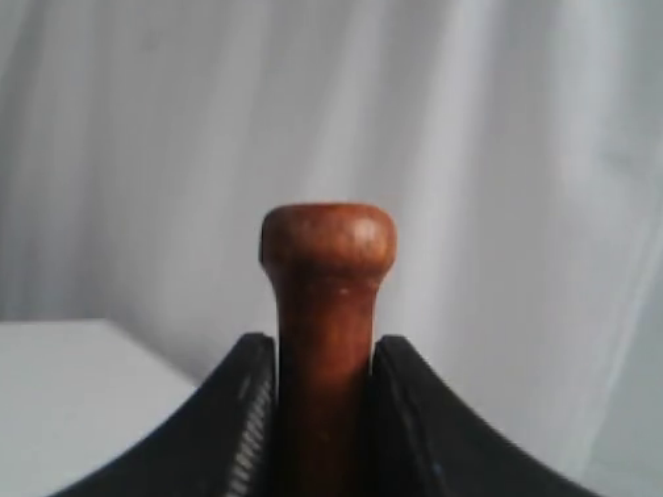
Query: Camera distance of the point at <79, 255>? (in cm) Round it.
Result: Around 104 cm
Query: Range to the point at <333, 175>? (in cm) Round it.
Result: Around 76 cm
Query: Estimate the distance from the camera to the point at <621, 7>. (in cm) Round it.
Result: Around 60 cm
